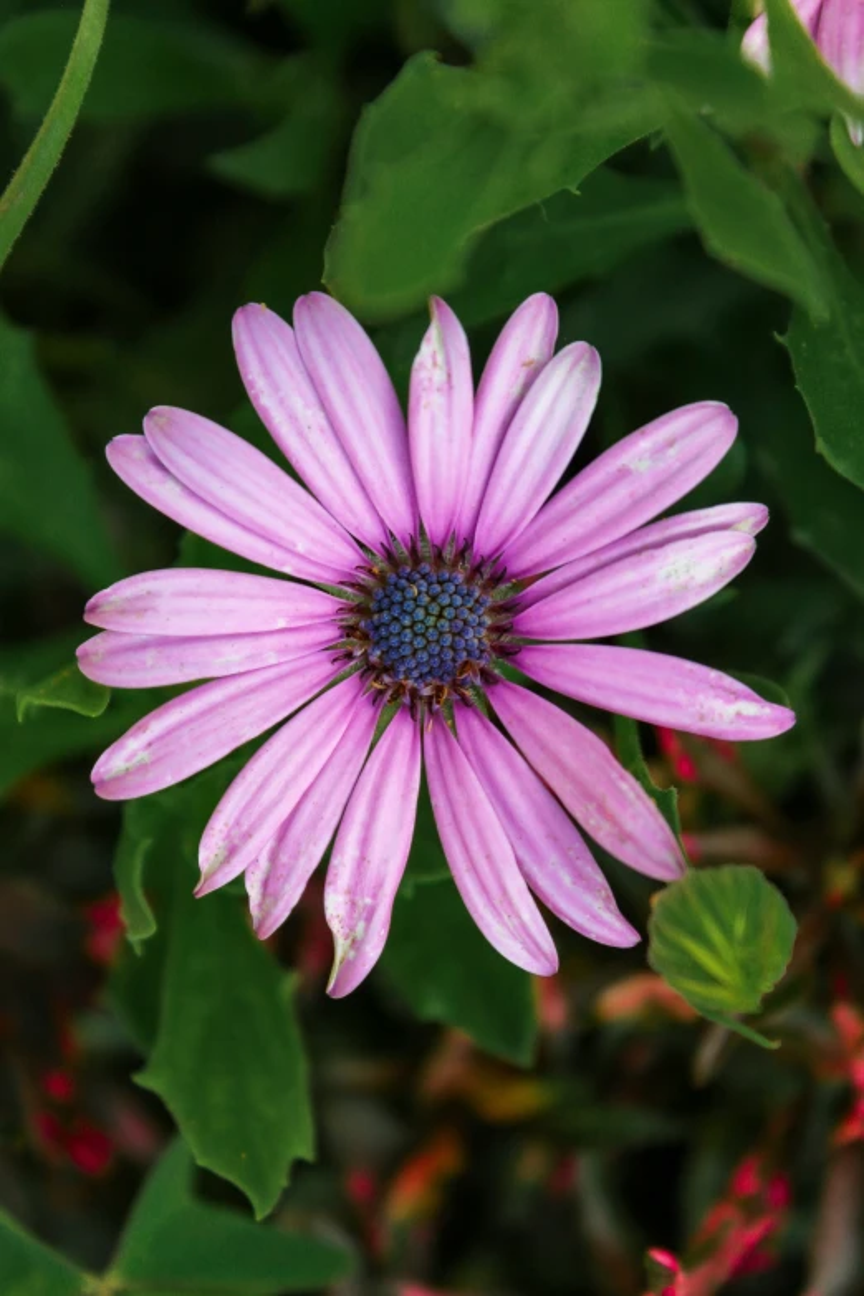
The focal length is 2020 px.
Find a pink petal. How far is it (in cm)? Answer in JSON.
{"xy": [371, 853], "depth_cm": 16.9}
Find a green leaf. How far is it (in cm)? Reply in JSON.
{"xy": [230, 1048], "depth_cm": 19.2}
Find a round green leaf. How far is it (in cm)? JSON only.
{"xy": [722, 939], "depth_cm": 15.7}
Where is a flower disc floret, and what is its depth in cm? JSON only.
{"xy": [431, 626], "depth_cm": 18.5}
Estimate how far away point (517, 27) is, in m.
0.155
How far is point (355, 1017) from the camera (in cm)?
24.0
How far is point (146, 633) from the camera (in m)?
0.161
